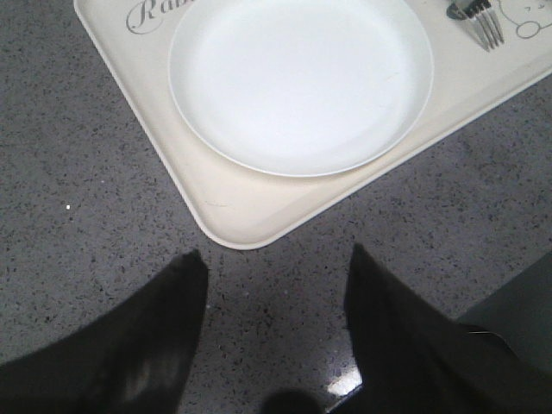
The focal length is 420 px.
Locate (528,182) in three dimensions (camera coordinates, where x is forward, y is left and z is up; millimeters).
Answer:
(281, -165, 4)

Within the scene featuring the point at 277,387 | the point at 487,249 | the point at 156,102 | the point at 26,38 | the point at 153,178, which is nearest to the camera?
the point at 277,387

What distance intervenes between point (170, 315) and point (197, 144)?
0.685 ft

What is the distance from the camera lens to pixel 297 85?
1.022 feet

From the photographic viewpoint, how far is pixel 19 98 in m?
0.31

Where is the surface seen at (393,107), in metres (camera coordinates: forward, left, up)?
(0.301, -0.083, 0.057)

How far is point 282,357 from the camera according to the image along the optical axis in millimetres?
242

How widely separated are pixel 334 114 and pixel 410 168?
65mm

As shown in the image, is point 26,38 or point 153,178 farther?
point 26,38

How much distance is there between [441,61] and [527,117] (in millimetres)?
72

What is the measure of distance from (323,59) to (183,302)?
0.838 feet

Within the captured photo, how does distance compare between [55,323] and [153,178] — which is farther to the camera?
[153,178]

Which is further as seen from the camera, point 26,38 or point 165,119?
point 26,38

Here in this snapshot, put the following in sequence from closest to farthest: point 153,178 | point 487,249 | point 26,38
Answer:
point 487,249 < point 153,178 < point 26,38

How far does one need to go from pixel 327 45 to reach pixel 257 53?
54 mm

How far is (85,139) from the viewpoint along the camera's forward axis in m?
0.30

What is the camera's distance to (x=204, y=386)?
0.777ft

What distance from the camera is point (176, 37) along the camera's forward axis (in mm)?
307

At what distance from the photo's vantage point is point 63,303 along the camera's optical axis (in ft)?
0.84

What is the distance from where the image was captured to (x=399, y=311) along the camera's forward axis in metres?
0.09

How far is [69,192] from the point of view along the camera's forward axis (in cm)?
28.4

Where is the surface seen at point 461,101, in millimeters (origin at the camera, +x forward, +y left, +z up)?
(304, -132, 62)

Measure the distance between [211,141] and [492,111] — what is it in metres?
0.20
